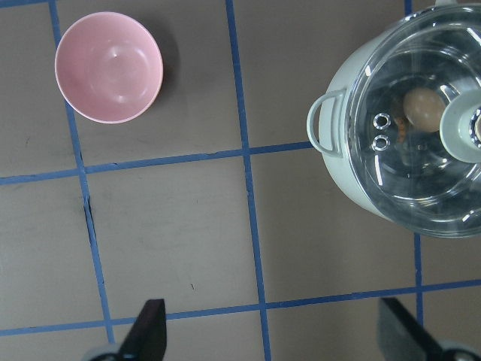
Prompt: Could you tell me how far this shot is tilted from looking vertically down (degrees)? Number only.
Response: 8

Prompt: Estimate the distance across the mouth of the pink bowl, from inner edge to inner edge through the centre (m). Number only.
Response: 0.12

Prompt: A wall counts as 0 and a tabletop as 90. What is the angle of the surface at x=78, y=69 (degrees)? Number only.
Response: 29

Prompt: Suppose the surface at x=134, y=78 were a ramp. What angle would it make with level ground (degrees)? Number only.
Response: 2

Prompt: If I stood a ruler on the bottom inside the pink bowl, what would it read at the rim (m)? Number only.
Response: 0.05

